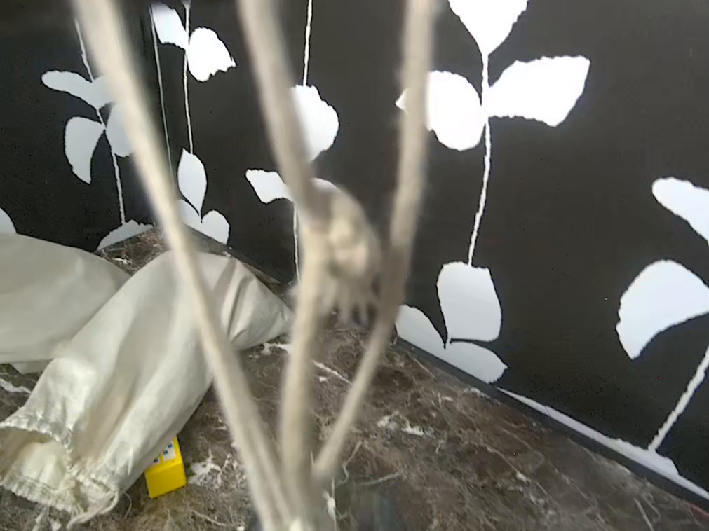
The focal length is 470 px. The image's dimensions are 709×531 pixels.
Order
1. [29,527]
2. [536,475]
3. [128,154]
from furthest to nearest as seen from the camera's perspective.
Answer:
[128,154] → [536,475] → [29,527]

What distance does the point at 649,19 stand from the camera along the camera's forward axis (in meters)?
0.345

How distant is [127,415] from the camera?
1.197 feet

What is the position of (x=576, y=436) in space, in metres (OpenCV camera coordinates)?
(0.212, 0.152, 0.479)

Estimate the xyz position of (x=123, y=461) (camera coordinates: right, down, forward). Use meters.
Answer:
(-0.166, 0.130, 0.329)

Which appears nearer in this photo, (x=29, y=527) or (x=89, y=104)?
(x=29, y=527)

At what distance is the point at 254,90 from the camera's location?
59.0 centimetres

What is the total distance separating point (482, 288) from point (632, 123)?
0.199 metres

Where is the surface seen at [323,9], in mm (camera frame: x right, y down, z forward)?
(-34, -254, 489)

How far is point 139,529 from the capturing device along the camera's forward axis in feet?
1.179

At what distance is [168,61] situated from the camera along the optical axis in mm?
664

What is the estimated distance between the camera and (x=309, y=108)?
550mm

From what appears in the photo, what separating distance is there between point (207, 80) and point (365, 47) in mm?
268

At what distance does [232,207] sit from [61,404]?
402 millimetres

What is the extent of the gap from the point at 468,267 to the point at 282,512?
1.510 ft

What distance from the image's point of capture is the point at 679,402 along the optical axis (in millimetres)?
438

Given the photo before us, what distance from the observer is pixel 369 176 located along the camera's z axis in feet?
1.765

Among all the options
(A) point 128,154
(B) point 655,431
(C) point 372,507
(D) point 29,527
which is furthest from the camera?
(A) point 128,154

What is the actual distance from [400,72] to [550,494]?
0.381 m

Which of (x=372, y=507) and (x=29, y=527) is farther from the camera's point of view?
(x=29, y=527)

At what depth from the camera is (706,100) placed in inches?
13.62

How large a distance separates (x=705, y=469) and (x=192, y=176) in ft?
2.317

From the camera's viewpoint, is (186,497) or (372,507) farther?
(186,497)
